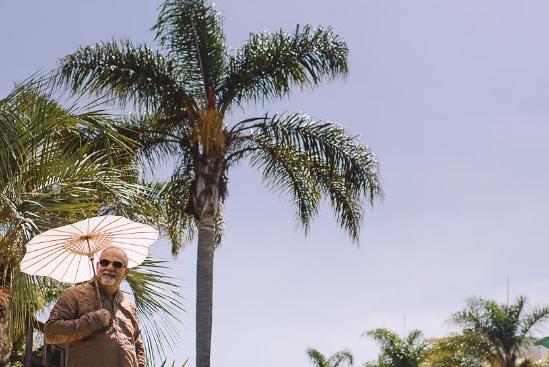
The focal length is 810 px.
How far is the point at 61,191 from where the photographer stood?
28.0 feet

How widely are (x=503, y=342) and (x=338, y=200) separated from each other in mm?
20264

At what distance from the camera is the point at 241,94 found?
17892mm

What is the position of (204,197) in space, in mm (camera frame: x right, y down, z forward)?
(-1464, 301, 17132)

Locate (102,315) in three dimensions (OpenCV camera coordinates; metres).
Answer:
(-1.13, 0.88, 5.41)

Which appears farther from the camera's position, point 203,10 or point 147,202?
point 203,10

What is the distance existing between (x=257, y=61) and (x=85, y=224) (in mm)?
12101

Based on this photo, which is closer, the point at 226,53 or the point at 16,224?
the point at 16,224

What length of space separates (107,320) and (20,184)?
325 centimetres

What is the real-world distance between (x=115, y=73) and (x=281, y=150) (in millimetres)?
3820

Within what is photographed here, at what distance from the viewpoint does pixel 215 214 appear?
1712 cm

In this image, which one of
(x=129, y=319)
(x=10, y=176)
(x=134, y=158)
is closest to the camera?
(x=129, y=319)

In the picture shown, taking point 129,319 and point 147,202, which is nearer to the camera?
point 129,319

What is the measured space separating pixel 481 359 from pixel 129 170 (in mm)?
26839

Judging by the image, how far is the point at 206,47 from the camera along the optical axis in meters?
17.6

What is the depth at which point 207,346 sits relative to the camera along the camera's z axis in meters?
16.0

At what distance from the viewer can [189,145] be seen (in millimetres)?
17555

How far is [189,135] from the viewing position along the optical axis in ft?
57.5

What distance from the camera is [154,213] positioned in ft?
30.4

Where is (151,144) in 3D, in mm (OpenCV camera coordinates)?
(-2630, -823, 17666)

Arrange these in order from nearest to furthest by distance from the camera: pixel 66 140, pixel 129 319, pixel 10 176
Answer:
pixel 129 319, pixel 10 176, pixel 66 140

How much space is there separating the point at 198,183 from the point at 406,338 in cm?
2626

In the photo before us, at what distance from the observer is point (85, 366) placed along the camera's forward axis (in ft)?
17.9
